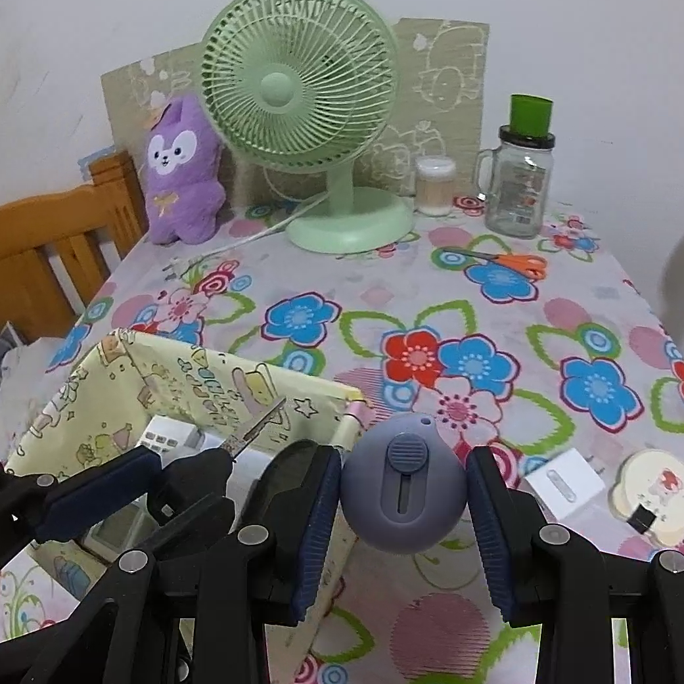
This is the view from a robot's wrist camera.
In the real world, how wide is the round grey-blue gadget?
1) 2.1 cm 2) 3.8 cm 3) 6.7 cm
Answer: 2
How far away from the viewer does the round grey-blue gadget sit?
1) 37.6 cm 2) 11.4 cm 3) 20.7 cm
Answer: 2
